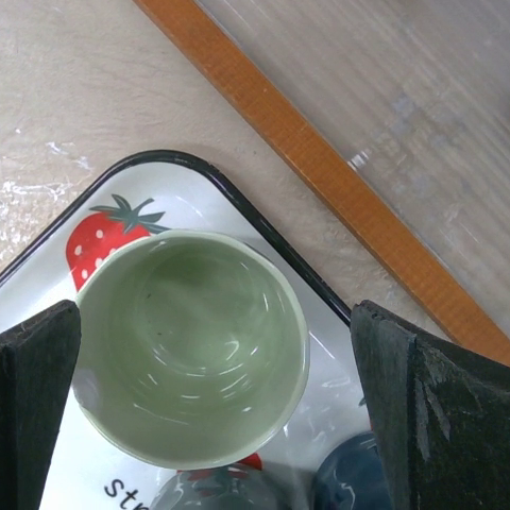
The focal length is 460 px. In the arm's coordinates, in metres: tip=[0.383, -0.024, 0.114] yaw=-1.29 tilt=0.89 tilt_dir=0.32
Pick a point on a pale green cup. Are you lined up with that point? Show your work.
Pale green cup: pixel (175, 324)
Spot straight below the gripper: (226, 290)
Error right in the image: about -0.027 m
Error up in the image: about -0.018 m
Image right, in the arm's axes = (cos(yaw), sin(yaw)) = (cos(-1.29), sin(-1.29)) = (0.277, -0.961)
Image up, in the arm's axes = (-sin(yaw), cos(yaw)) = (0.961, 0.277)
Move = error right * image right + error up * image up = -0.027 * (0.277, -0.961) + (-0.018) * (0.961, 0.277) = (-0.025, 0.021) m
Goal = tip + move = (0.383, -0.024) + (-0.025, 0.021) = (0.358, -0.003) m
Length of the move = sqrt((-0.025)^2 + 0.021^2) = 0.033 m
Lined up (within 0.02 m)? 0.033 >= 0.02, so no
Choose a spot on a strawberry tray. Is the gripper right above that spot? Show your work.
Strawberry tray: pixel (163, 186)
Spot straight below the gripper: (226, 290)
Error right in the image: about -0.034 m
Error up in the image: about 0.055 m
Image right, in the arm's axes = (cos(yaw), sin(yaw)) = (cos(-1.29), sin(-1.29)) = (0.277, -0.961)
Image up, in the arm's axes = (-sin(yaw), cos(yaw)) = (0.961, 0.277)
Move = error right * image right + error up * image up = -0.034 * (0.277, -0.961) + 0.055 * (0.961, 0.277) = (0.043, 0.048) m
Goal = tip + move = (0.383, -0.024) + (0.043, 0.048) = (0.426, 0.024) m
Length of the move = sqrt(0.043^2 + 0.048^2) = 0.064 m
Lined up (within 0.02 m)? 0.064 >= 0.02, so no
